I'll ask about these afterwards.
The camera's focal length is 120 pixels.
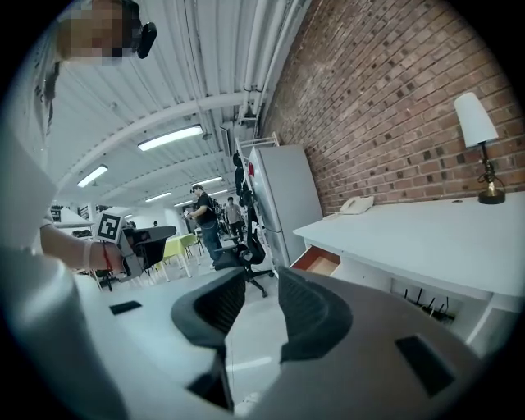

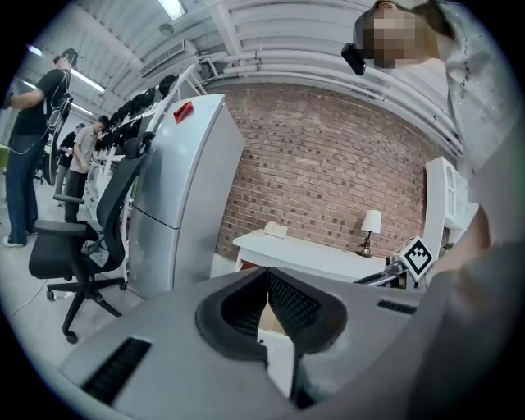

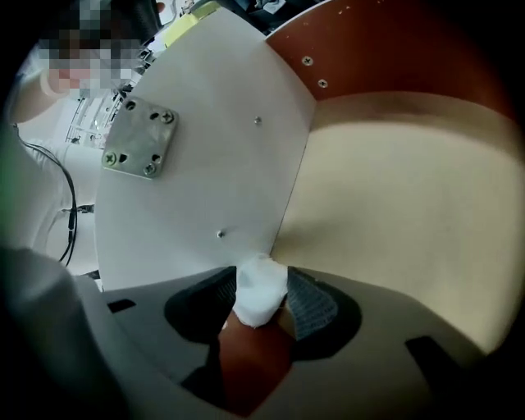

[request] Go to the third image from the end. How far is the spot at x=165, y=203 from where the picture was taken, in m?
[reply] 3.77m
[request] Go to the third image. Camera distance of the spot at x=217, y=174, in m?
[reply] 0.09m
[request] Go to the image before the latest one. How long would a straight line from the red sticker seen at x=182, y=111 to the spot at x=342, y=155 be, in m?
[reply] 1.33m
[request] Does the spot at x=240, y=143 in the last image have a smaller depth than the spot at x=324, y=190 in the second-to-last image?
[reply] yes
